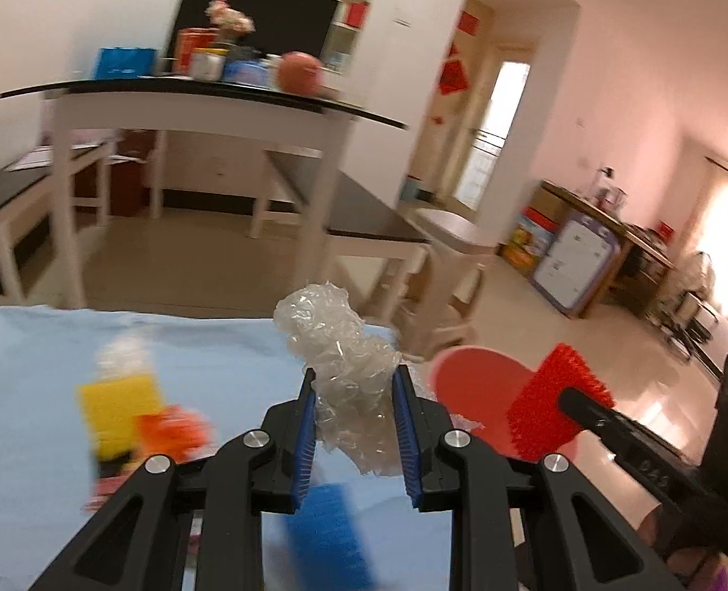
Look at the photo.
What's the distance from my viewpoint to pixel column 505, row 47? [cm] 239.9
What's the distance from my viewpoint to pixel column 459, row 151? [cm] 311.6
What's the distance from my viewpoint to pixel column 311, row 217? [cm] 70.3
What's the distance from my viewpoint to pixel column 283, row 49? [cm] 112.6
What's the distance from my viewpoint to pixel column 531, row 400? [cm] 21.4
What's the distance from my viewpoint to pixel column 435, row 133? [cm] 306.1
Please tell me the depth of pixel column 237, row 44 as seen from the camera. [cm] 101.1
What is the Euclidean distance between pixel column 283, row 49 and pixel column 237, row 44? [cm] 21.1
